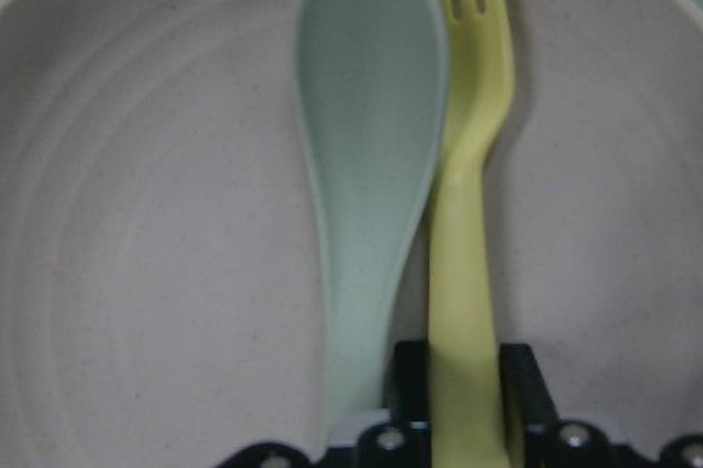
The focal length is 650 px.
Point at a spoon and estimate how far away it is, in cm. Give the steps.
Location: (371, 41)
Edges: (311, 186), (432, 177)
Span in the image = √((432 − 311)² + (186 − 177)²) = 121 px
Actual span ≈ 3.0 cm
Depth = focal length × actual span / span in the image = 650 × 3.0 / 121 = 16.1 cm
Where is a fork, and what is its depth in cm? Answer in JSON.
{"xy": [470, 453], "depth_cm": 14.3}
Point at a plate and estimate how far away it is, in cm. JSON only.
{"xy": [143, 327], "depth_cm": 16.4}
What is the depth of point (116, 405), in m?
0.162
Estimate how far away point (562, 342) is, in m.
0.166
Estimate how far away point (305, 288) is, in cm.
16.6
